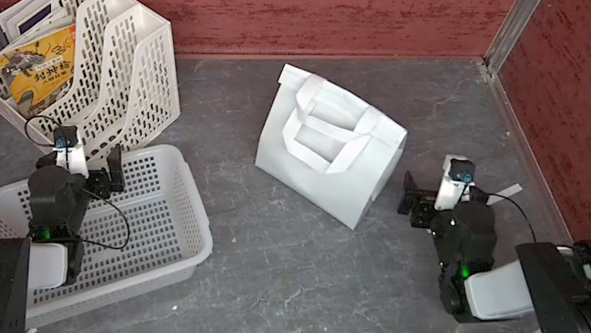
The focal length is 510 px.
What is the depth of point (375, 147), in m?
0.825
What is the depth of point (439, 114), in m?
1.137
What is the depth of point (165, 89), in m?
1.010
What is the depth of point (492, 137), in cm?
109.6
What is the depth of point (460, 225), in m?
0.720
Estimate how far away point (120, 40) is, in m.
0.954
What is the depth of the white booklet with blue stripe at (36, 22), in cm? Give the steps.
Actual size ≈ 13.8 cm
Opposite edges: (1, 34), (70, 9)
Size in pixels = sqrt((70 - 1)^2 + (34 - 9)^2) = 73 px
Distance = focal length * actual size / size in pixels = 510 * 13.8 / 73 = 96.4 cm
